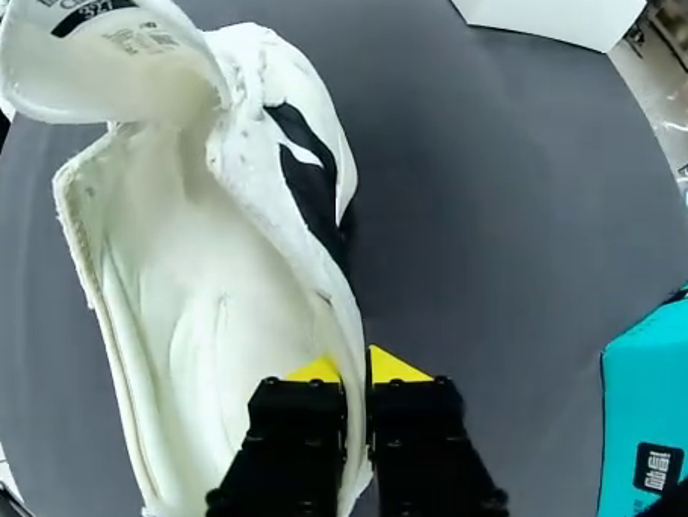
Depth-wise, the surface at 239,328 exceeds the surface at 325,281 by 60 mm.
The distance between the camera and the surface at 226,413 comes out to 149 mm.
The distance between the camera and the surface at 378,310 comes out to 216 mm.
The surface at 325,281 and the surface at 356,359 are 26 mm apart.
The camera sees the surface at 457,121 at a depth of 253 mm.
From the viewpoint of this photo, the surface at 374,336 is 212 mm away.
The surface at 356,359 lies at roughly 95 mm from the camera.
